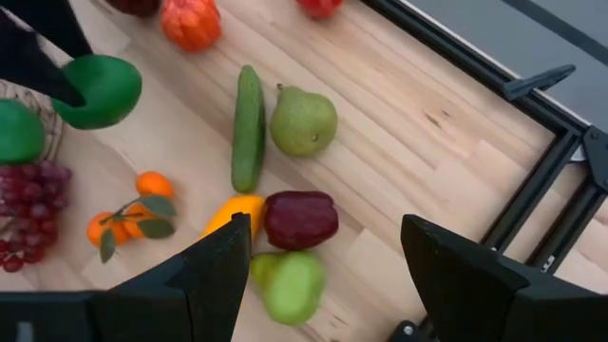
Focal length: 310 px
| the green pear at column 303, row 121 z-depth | 338 mm |
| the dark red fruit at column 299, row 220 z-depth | 327 mm |
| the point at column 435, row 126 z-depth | 401 mm |
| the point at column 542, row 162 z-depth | 374 mm |
